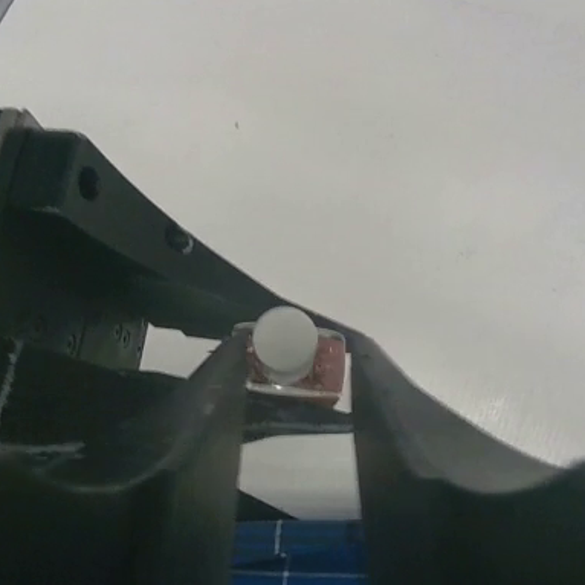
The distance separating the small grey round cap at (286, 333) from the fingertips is 0.6 cm.
